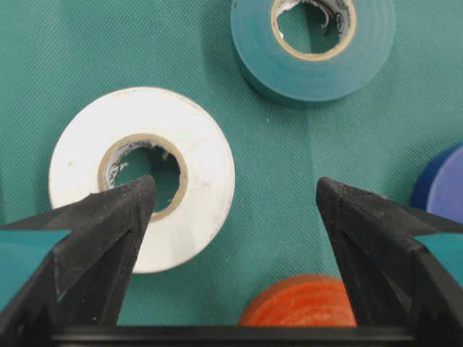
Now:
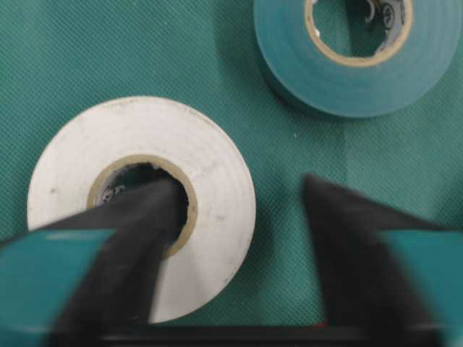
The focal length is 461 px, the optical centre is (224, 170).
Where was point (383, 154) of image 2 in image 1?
[341, 134]
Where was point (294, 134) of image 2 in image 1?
[267, 119]
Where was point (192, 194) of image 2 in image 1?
[183, 165]
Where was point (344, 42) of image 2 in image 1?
[305, 43]
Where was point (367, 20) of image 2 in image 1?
[323, 26]
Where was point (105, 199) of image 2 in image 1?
[112, 174]
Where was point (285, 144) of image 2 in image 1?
[259, 127]
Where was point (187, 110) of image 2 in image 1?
[179, 98]
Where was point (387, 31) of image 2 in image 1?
[340, 35]
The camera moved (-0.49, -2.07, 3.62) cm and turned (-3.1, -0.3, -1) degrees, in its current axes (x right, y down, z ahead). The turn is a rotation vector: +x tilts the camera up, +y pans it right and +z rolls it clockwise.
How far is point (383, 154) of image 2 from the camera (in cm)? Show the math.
Match in image 1: (341, 134)
Lens distortion: small
With the camera's turn undone = (341, 134) rotated by (3.1, 0.3, 1) degrees = (345, 111)
Disparity in y = 111 − 154 = -43 px
Pixels from centre = 111 − 170 = -59 px
Depth = (focal length × move down − pixels from centre × move ahead) ÷ disparity = (461 × (-2.07) − (-59) × 3.62) ÷ (-43) = (-954.27 − (-213.58)) ÷ (-43) = -740.69 ÷ (-43) = 17.2 cm
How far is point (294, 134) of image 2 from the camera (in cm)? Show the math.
Match in image 1: (267, 119)
Lens distortion: small
With the camera's turn undone = (267, 119) rotated by (3.1, 0.3, 1) degrees = (271, 94)
Disparity in y = 94 − 134 = -40 px
Pixels from centre = 94 − 170 = -76 px
Depth = (focal length × move down − pixels from centre × move ahead) ÷ disparity = (461 × (-2.07) − (-76) × 3.62) ÷ (-40) = (-954.27 − (-275.12)) ÷ (-40) = -679.15 ÷ (-40) = 17.0 cm
